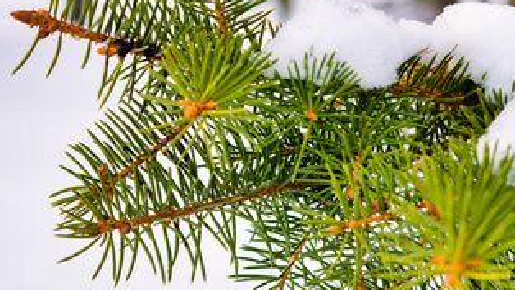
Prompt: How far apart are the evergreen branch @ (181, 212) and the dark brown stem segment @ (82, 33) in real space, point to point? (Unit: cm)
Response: 9.6 centimetres

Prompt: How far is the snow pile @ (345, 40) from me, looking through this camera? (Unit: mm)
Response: 471 millimetres

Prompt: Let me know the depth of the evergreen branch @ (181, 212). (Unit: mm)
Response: 475 millimetres

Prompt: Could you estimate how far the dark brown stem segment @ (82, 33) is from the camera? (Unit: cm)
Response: 45.6 centimetres

